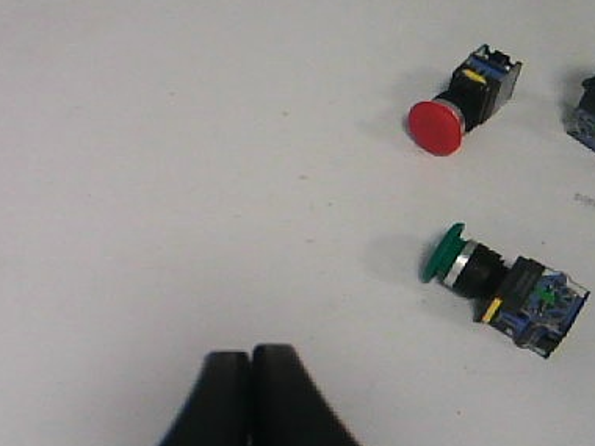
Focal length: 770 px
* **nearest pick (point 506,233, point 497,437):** Point 497,437.
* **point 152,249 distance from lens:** 45.4 cm.
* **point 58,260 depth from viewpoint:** 44.8 cm.
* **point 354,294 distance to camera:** 44.0 cm.
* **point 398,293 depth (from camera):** 44.1 cm.
